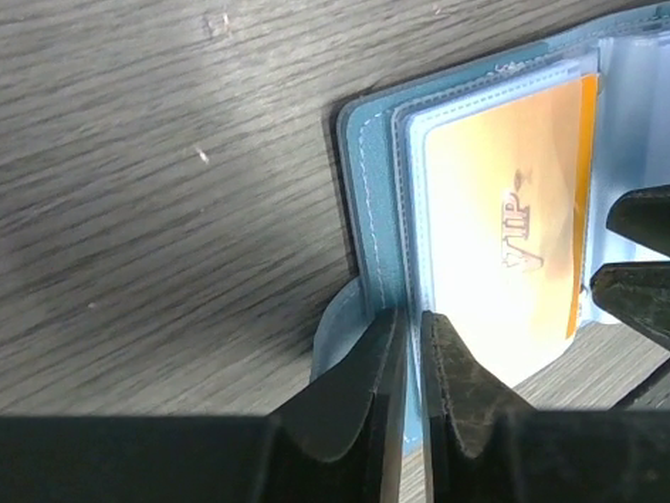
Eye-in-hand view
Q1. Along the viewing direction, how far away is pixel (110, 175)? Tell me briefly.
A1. The depth is 4.2 inches.

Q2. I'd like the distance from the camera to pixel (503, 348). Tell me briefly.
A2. I'd say 6.7 inches.

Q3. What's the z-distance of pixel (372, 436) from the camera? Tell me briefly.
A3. Close to 3.4 inches.

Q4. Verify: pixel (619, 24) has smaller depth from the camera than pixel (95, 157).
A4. no

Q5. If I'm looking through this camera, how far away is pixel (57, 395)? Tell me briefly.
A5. The camera is 4.7 inches from pixel (57, 395).

